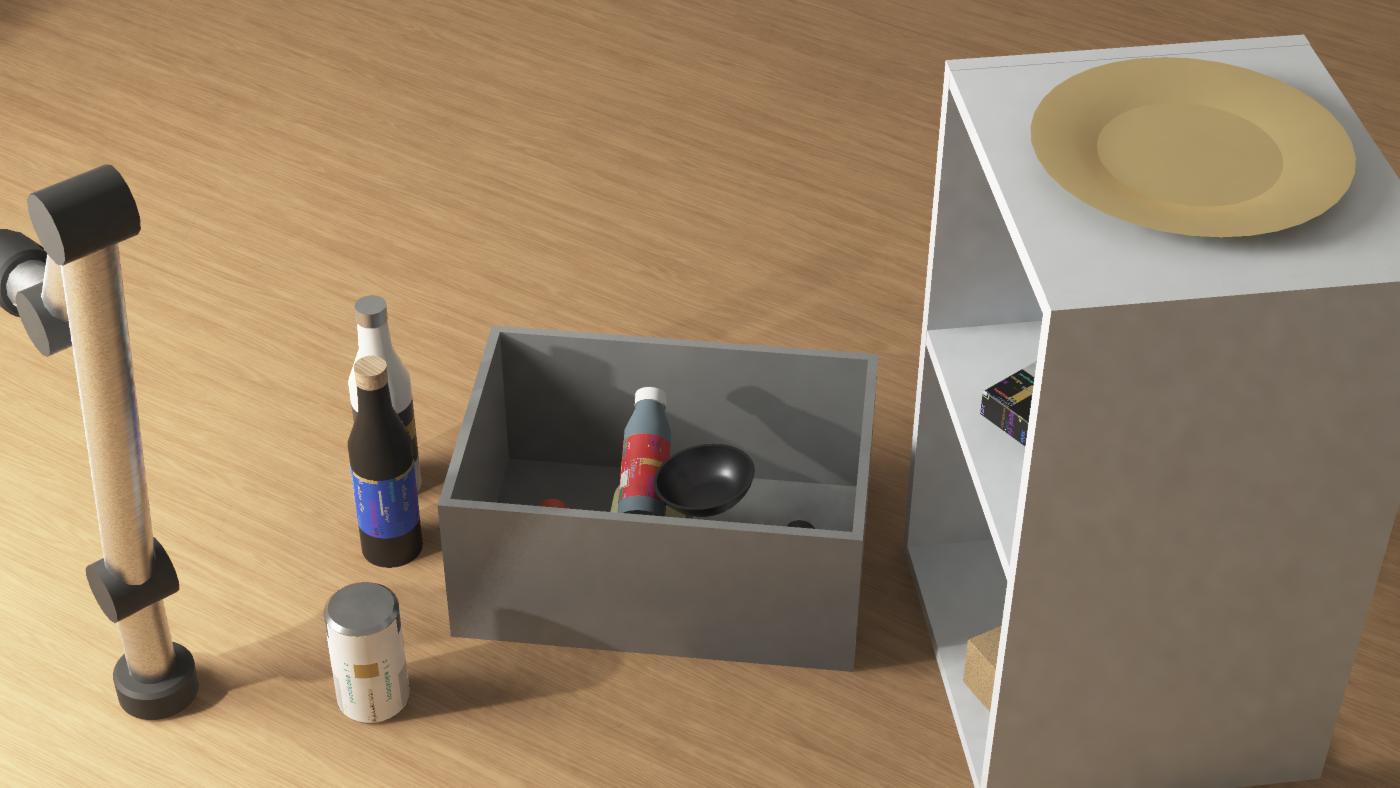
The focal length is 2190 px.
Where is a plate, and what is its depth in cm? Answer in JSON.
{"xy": [1193, 147], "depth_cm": 169.3}
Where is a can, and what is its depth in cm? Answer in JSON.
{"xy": [367, 652], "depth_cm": 191.7}
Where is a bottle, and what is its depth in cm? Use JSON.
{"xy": [644, 454], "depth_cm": 204.1}
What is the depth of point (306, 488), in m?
2.22
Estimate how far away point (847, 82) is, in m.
2.81
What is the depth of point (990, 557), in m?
2.12
